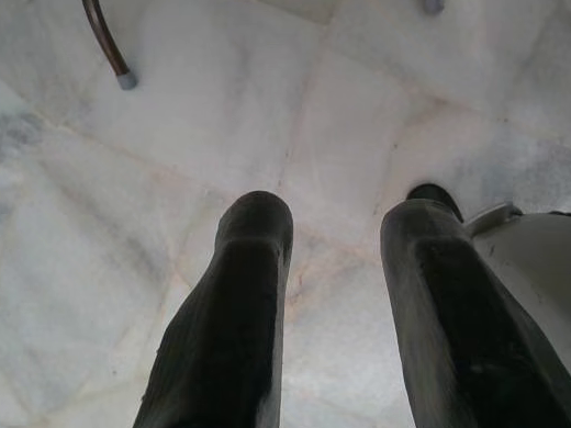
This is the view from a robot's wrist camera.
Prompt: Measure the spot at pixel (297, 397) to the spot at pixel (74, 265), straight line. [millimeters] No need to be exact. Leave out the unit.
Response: 408

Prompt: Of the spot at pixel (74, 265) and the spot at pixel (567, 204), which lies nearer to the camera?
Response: spot at pixel (567, 204)

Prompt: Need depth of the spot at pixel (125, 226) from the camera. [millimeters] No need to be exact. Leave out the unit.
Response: 700

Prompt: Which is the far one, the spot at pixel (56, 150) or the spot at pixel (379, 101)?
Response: spot at pixel (56, 150)

